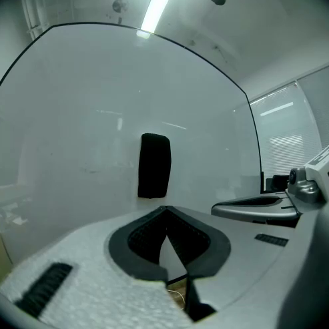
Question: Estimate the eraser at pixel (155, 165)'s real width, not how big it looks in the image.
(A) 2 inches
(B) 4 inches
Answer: A

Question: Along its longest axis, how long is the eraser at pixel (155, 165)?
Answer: 5 inches

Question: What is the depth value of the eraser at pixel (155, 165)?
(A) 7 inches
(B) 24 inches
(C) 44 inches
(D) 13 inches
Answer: A

